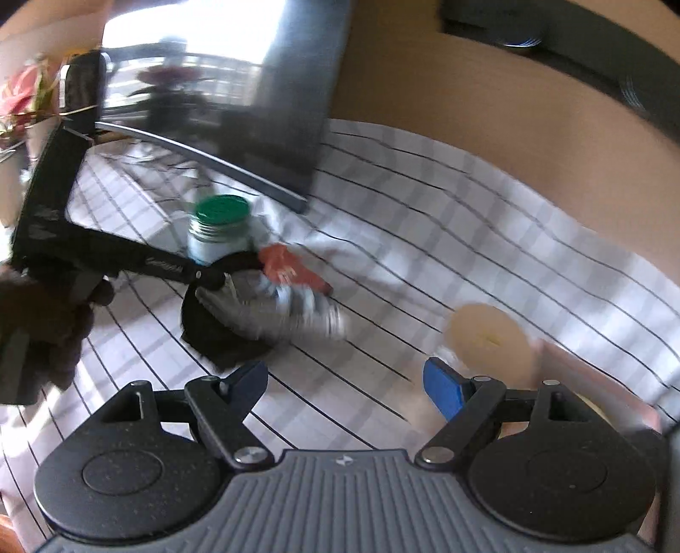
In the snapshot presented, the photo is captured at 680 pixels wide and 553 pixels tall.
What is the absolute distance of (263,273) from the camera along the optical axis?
0.957ft

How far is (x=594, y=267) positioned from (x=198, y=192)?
0.534 m

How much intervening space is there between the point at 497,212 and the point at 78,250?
35.9 cm

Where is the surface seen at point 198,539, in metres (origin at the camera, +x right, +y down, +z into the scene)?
(-0.023, 0.039, 0.034)

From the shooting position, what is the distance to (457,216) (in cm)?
33.5

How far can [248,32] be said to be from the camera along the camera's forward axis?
247 mm

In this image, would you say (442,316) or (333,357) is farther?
(442,316)

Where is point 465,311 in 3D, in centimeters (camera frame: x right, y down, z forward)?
(8.4, 1.6, 21.2)

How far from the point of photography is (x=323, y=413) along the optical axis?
0.799 feet

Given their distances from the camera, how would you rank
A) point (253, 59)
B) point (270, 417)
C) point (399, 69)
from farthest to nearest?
point (399, 69) → point (253, 59) → point (270, 417)

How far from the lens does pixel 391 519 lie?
4.1 cm

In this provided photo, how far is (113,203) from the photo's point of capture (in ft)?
1.141

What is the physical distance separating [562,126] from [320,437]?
37.1cm

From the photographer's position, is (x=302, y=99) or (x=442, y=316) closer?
(x=302, y=99)

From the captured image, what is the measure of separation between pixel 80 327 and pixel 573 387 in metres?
0.413

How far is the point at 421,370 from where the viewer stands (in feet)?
0.951

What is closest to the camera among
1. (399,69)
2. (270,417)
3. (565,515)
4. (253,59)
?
(565,515)

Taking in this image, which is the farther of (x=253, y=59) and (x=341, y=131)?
(x=341, y=131)

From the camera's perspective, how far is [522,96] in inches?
9.76

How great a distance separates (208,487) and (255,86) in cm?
34.4

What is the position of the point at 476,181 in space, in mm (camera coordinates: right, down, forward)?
(138, -113, 300)

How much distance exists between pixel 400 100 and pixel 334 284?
234 mm

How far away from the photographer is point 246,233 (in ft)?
0.999
